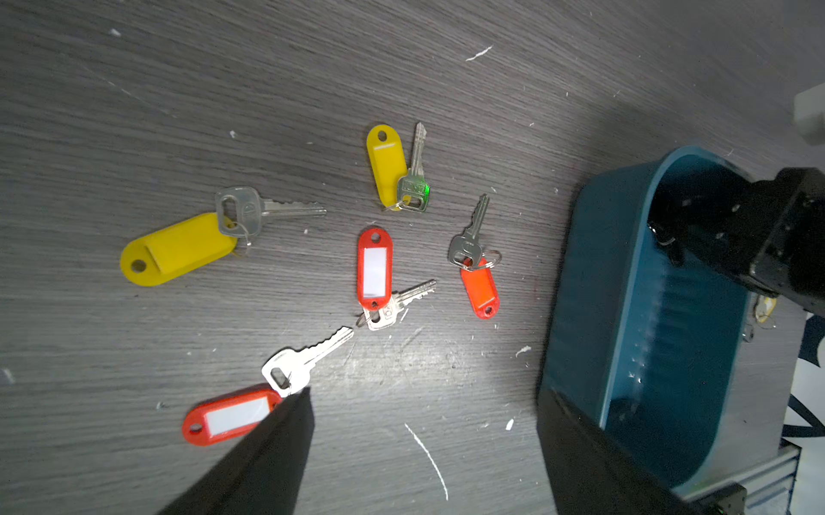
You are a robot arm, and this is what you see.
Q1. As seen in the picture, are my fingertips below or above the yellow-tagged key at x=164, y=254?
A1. below

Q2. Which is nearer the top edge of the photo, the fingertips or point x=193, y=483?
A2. the fingertips

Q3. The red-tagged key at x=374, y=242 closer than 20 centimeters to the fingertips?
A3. yes

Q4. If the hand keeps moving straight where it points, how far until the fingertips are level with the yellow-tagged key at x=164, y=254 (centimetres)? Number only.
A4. 6.2

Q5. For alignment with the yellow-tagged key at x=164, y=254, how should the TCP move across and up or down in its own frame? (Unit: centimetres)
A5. left 12.3 and up 2.3

